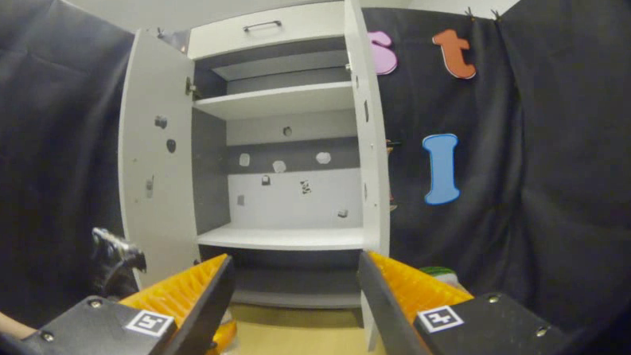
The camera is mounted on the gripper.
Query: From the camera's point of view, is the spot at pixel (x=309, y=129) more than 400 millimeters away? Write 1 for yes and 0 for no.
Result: 1
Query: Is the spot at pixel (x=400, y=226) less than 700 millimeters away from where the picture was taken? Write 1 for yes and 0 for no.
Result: 0
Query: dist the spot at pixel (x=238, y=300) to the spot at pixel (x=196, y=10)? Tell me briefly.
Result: It's about 2859 millimeters.
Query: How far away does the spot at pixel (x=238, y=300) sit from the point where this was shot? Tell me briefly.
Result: 691 millimeters.
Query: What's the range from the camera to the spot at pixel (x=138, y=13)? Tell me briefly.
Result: 1608 millimeters from the camera.
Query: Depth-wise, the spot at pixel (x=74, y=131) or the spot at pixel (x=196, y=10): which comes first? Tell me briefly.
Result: The spot at pixel (x=74, y=131) is closer.
